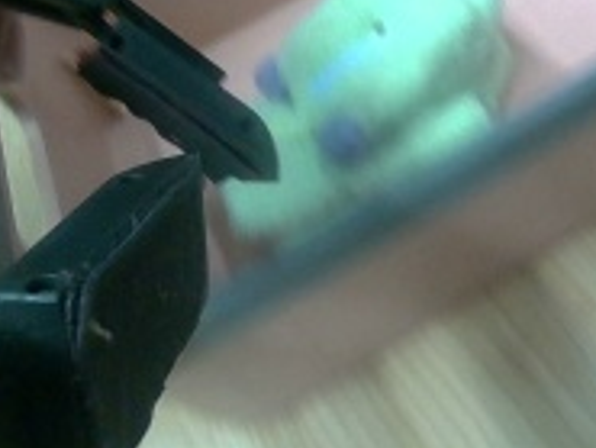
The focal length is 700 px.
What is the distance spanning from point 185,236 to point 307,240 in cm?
6.8

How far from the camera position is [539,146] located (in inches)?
6.07

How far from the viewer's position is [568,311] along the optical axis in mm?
215

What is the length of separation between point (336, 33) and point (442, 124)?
0.050 metres

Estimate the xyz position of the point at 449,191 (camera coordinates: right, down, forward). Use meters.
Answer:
(0.034, -0.007, 0.155)

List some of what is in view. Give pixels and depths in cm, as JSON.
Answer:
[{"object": "green glove", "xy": [384, 78], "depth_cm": 21.3}]

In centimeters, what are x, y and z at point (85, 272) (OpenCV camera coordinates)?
(-2.0, 0.4, 7.0)

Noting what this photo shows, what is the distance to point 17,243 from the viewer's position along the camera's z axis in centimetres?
20.1

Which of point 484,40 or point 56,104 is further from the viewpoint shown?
point 56,104

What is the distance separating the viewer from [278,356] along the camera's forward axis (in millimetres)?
196

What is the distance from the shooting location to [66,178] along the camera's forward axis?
0.258 metres

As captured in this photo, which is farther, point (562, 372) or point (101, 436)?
point (562, 372)

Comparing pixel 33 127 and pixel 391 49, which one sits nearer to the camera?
pixel 391 49

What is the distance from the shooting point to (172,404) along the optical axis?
0.816ft

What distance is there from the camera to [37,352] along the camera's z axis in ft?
0.226

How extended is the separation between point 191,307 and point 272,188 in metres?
0.136

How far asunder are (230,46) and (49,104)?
84mm

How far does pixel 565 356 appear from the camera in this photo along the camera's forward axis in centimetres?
20.8
